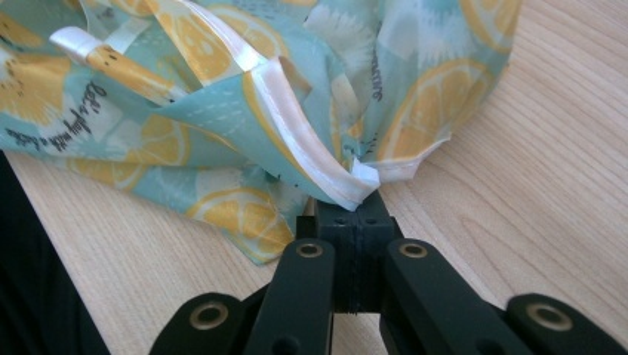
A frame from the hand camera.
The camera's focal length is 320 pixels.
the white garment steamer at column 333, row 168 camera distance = Not in view
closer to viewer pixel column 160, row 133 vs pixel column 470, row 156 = Pixel column 160, row 133
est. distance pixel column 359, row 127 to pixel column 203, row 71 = 4.8 cm
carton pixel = Not in the image
